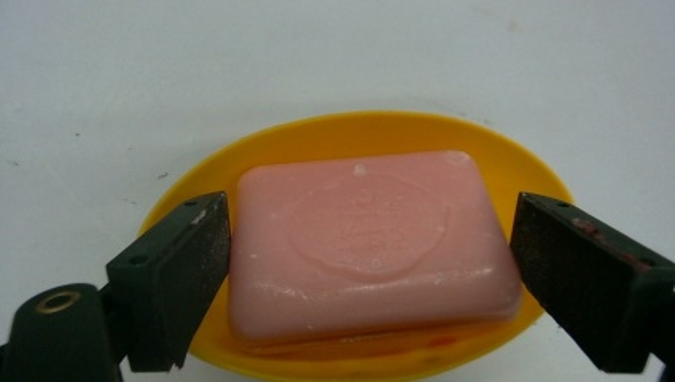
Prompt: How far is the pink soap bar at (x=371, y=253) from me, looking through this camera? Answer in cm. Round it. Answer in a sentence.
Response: The z-distance from the camera to the pink soap bar at (x=371, y=253) is 10 cm.

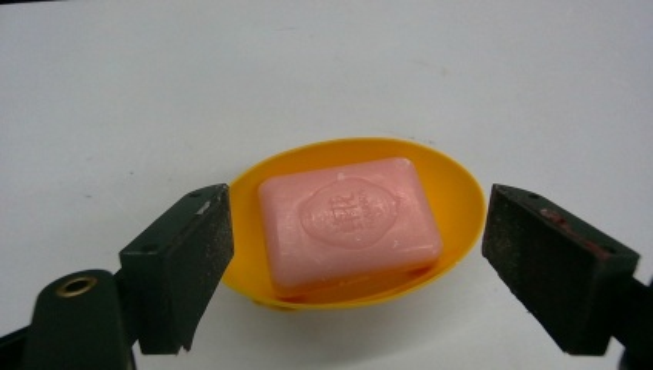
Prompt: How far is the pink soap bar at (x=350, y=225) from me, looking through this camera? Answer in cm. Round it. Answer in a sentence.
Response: The z-distance from the camera to the pink soap bar at (x=350, y=225) is 14 cm.

